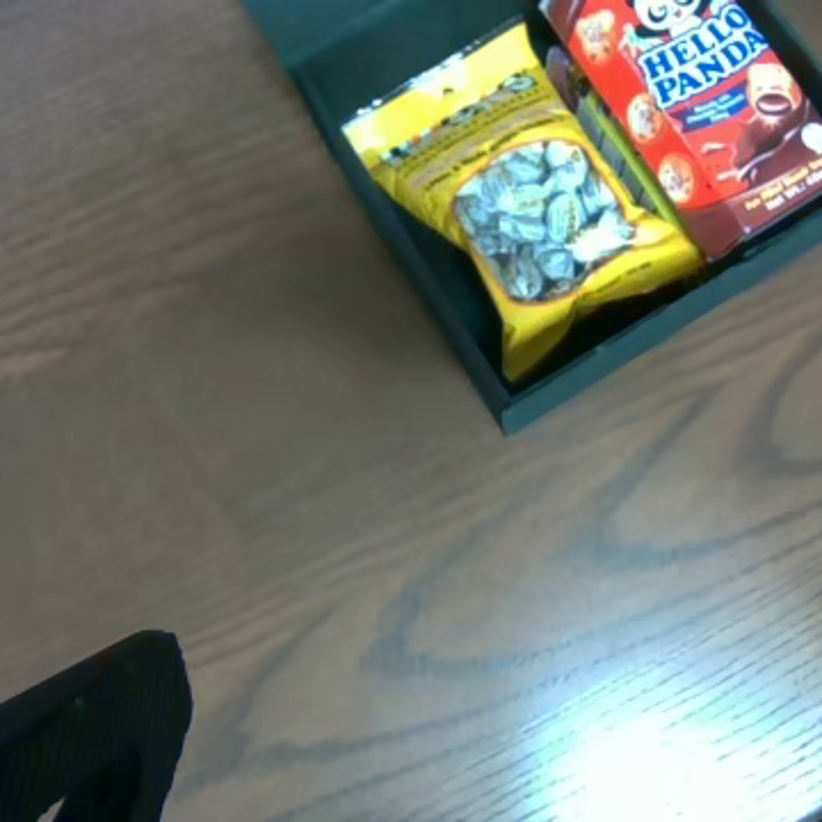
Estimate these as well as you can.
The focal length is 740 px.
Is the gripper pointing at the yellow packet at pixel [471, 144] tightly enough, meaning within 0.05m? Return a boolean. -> True
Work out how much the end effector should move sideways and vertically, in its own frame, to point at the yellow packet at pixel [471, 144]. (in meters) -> 0.02m to the left and 0.03m up.
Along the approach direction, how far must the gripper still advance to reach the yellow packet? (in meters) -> ~0.31m.
